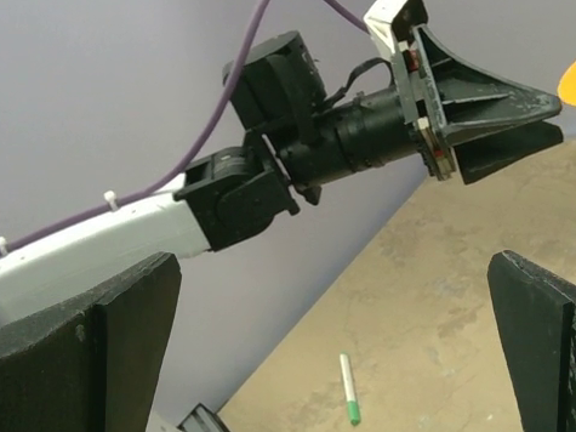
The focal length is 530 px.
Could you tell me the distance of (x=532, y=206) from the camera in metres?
0.770

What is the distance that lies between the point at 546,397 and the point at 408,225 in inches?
33.06

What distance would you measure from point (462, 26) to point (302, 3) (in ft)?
0.904

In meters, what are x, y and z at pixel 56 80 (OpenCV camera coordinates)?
(-0.309, -0.182, 0.733)

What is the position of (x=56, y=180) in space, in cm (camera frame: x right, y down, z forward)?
(-31.5, -4.9, 75.1)

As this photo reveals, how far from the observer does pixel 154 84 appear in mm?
792

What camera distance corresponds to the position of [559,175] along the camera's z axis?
2.566ft

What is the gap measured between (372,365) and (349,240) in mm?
306

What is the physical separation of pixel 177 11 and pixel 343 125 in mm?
503

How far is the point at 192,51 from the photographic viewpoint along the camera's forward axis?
81.0cm

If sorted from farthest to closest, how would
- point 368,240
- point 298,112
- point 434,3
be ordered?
point 368,240 > point 434,3 > point 298,112

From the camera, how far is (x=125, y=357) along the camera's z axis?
0.380 ft

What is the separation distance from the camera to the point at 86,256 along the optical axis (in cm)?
41.9

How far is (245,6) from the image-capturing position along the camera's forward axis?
83.8 cm

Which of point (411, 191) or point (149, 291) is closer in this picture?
point (149, 291)

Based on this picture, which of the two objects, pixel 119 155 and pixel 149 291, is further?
pixel 119 155

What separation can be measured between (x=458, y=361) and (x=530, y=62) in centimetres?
49.7

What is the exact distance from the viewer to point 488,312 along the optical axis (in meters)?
0.678

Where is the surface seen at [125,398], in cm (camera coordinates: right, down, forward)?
(-3.4, 3.9, 11.6)

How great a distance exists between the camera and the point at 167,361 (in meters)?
0.874

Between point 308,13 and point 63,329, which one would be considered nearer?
point 63,329

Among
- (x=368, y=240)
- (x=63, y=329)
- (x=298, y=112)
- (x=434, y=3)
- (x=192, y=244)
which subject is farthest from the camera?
(x=368, y=240)

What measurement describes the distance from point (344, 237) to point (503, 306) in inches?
33.82
